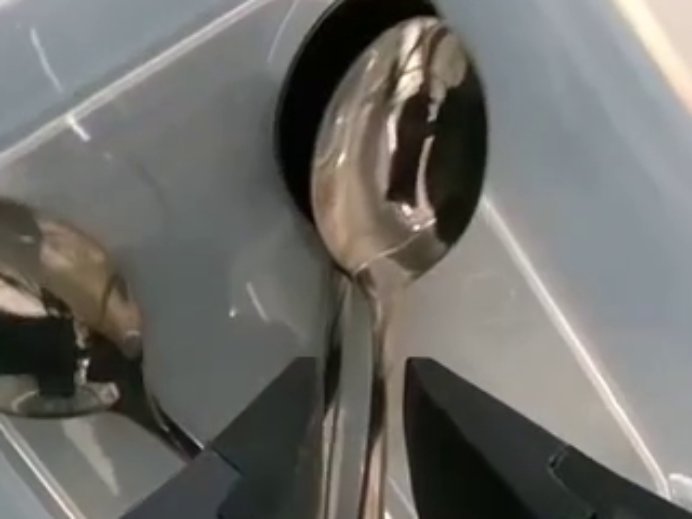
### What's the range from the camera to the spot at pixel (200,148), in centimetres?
15.4 centimetres

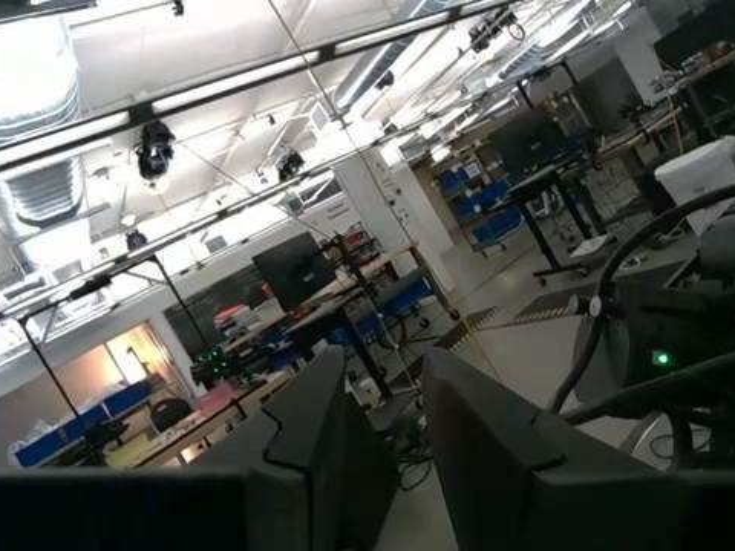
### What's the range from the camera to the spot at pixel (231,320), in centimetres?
517.0 centimetres

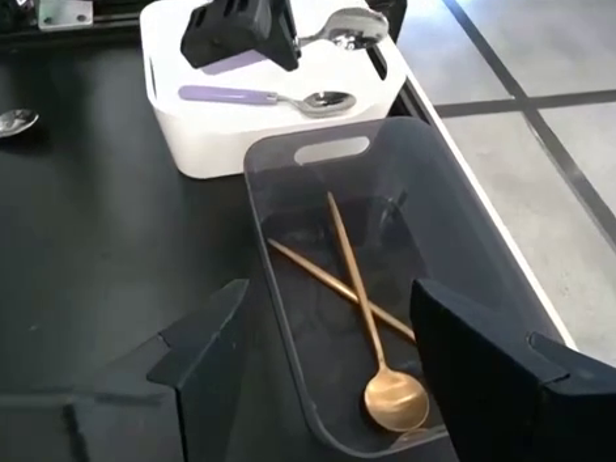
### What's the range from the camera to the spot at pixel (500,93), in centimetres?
178.4 centimetres

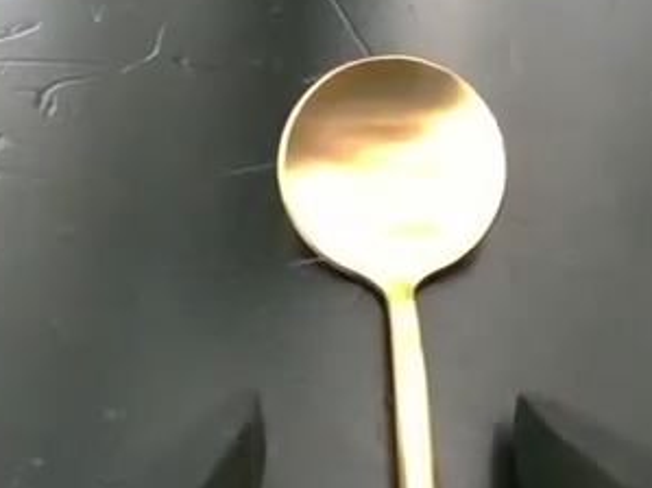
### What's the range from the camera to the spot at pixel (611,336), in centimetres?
11.3 centimetres

